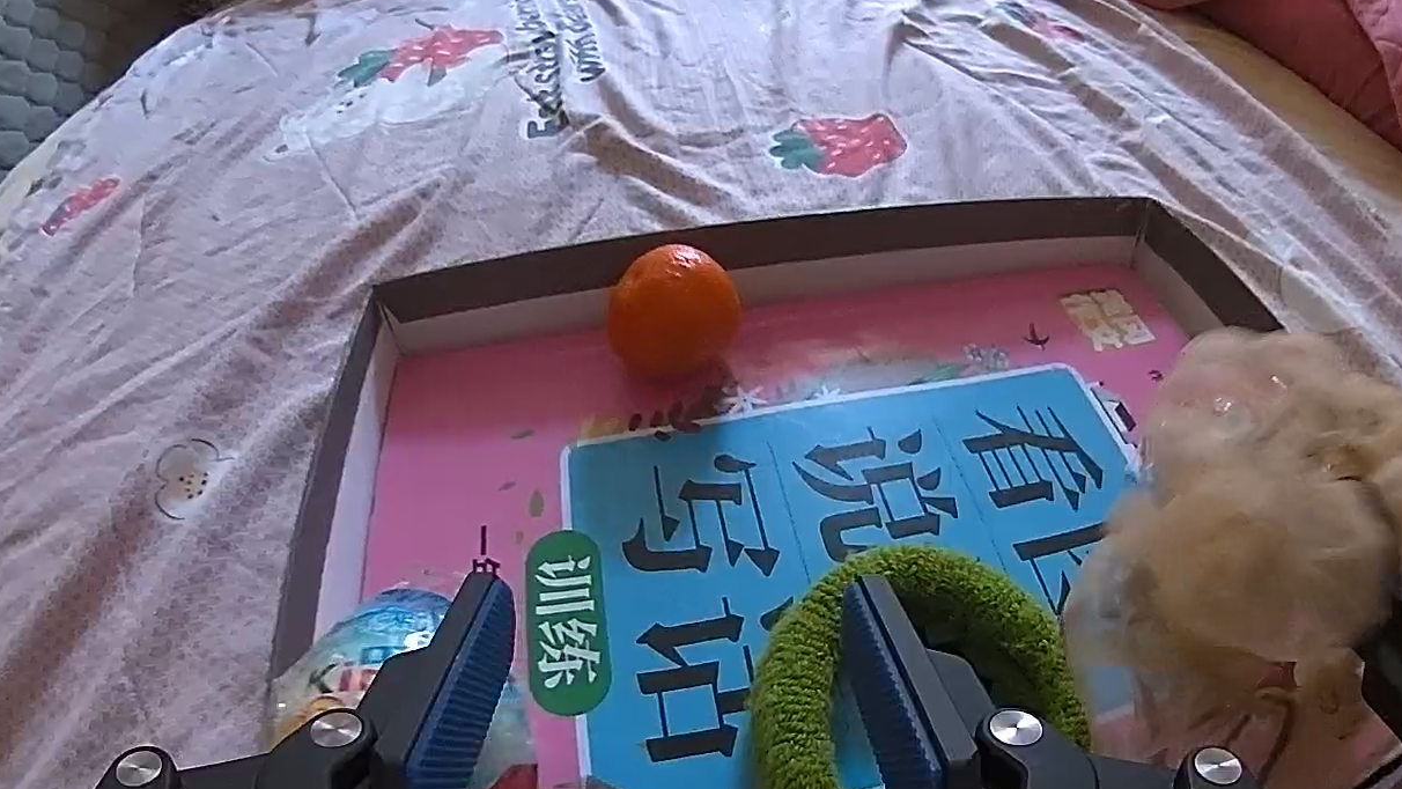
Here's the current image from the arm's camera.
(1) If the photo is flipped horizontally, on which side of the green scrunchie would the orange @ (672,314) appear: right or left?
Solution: right
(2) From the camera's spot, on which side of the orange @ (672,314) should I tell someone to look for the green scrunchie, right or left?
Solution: right
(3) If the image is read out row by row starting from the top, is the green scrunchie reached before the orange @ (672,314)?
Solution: no
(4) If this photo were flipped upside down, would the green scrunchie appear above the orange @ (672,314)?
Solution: yes
